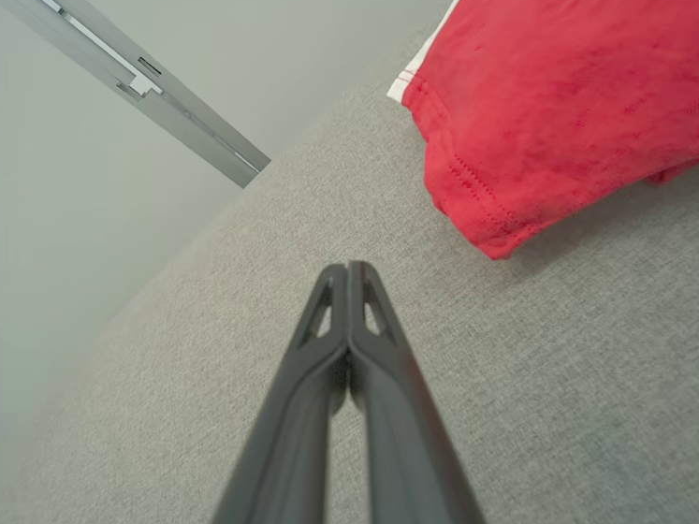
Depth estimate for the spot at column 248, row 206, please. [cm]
41.2 centimetres.
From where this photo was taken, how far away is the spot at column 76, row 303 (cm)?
86.9 centimetres.
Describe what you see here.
A grey gripper points over a light grey textured surface with a piece of red stitched fabric on it, and a pale wall with a metal strip is behind.
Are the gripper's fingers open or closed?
They are closed, with their tips touching.
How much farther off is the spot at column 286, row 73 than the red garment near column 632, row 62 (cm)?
55.8 centimetres.
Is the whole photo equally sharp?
No, the near part of the gripper looks blurry while the fabric further away is clearer.
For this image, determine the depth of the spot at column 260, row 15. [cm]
64.5 centimetres.
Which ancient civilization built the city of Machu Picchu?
The Inca built Machu Picchu.
